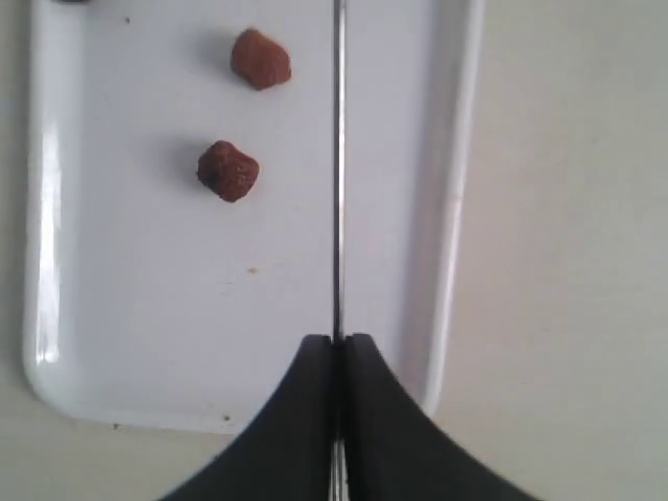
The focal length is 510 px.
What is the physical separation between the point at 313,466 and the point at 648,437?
0.231 m

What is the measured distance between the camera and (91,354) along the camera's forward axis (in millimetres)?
246

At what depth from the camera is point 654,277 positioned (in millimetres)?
229

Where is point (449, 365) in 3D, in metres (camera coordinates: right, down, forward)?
(0.054, 0.062, 0.238)

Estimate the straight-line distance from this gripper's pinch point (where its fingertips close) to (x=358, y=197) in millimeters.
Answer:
122

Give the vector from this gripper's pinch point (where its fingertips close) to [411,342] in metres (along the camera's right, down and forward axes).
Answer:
(0.035, 0.018, 0.116)

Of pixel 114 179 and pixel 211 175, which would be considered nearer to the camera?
pixel 211 175

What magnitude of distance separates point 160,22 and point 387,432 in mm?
212

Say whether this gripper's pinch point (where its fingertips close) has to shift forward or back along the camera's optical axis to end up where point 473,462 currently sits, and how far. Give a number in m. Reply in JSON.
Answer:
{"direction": "back", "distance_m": 0.050}

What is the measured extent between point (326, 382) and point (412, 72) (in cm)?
16.6

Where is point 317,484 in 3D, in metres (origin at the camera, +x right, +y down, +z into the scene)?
(-0.002, 0.031, 0.063)

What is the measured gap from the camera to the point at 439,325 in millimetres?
230

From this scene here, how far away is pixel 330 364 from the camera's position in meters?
0.100

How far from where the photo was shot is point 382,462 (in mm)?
69

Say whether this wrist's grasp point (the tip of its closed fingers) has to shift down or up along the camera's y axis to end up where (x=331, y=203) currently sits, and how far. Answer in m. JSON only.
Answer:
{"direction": "up", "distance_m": 0.046}

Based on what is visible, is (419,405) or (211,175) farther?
(419,405)

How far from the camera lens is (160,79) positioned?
9.12 inches

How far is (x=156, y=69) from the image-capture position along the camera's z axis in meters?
0.231

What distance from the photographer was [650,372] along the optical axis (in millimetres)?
233

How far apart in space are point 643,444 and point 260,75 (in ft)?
0.776

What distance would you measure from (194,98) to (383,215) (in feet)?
0.327

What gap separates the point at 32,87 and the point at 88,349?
0.399ft

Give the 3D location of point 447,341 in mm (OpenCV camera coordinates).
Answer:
(53, 51, 237)

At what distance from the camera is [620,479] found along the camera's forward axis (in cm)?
23.8
